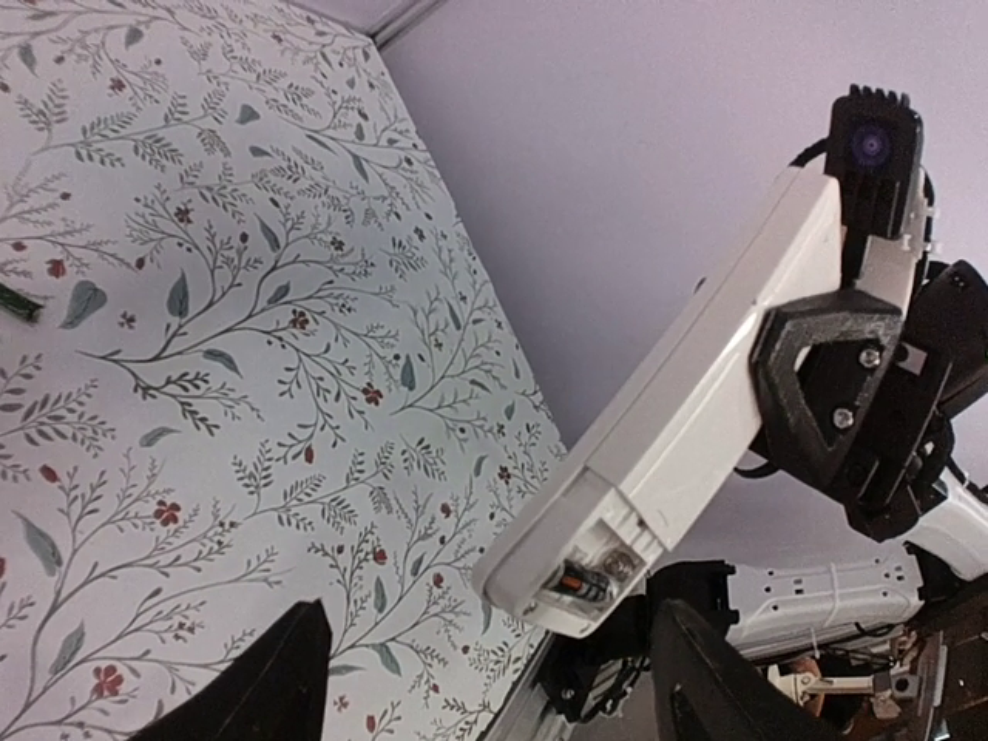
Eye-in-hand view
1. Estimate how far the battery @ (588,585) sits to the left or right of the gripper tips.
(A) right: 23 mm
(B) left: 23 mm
A
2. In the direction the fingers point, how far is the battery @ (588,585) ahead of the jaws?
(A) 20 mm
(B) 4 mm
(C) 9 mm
A
